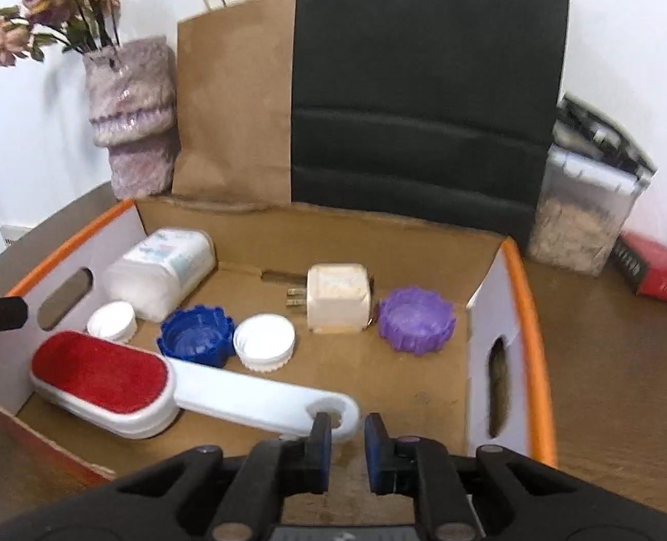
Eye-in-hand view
- What's the depth to the red-and-white lint brush at column 99, row 377 in mm? No need to be exact. Return JSON.
- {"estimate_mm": 196}
- Compare the purple cap at column 416, row 326 with the red packet at column 657, row 269: which one is closer to the camera? Return JSON.
- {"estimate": "purple cap"}
- what depth is point column 493, row 40 at
In mm, please. No need to be exact. Return JSON.
- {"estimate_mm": 267}
- The cream plug adapter at column 339, row 296 vs the cardboard box at column 531, row 321: is the first one nearer the camera? Return JSON.
- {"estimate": false}
- The cardboard box at column 531, row 321 and the cotton swab tub at column 160, row 275: distance in mm? No need to be exact. Return JSON.
- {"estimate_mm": 253}
- Which is closer to the camera if you compare point column 243, row 232 and the blue cap at column 196, row 335? Return JSON.
- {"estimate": "blue cap at column 196, row 335"}
- Say which is more distant from the camera: the cotton swab tub at column 160, row 275 or point column 352, row 447. Return JSON.
- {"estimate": "cotton swab tub at column 160, row 275"}
- Identify the one closer to the camera: point column 278, row 269 or point column 160, row 104. Return JSON.
- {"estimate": "point column 278, row 269"}
